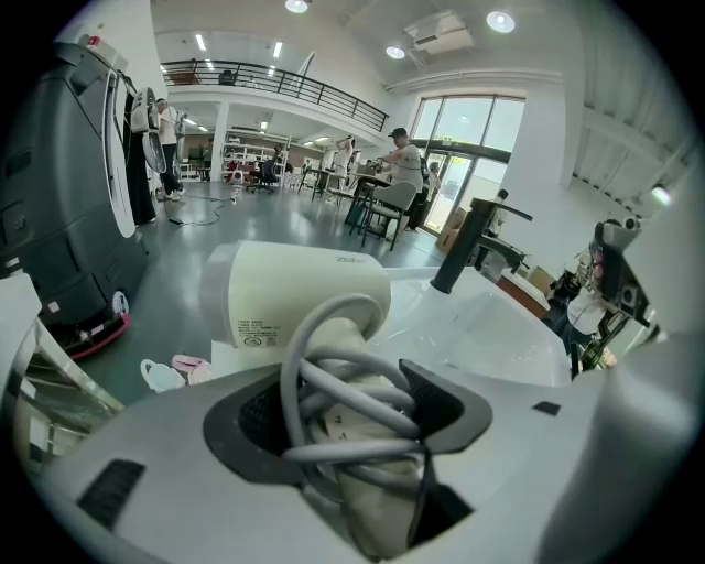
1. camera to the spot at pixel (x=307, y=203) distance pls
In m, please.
Roughly 3.15 meters.
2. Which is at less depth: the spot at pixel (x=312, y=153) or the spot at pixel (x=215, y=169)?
The spot at pixel (x=215, y=169).
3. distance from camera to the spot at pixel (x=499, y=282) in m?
Roughly 0.91 meters.
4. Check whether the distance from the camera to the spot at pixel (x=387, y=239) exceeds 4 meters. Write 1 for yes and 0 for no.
0
